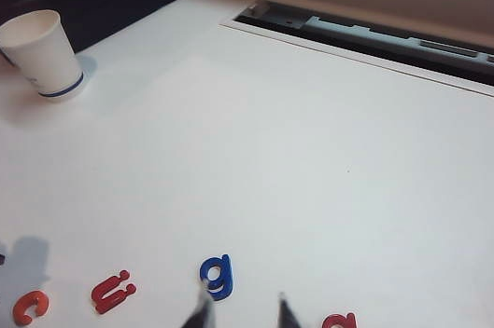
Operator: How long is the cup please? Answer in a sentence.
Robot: The true length of the cup, not its pixel size, is 0.102 m.
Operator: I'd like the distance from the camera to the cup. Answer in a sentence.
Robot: From the viewpoint of this photo, the cup is 0.440 m away.
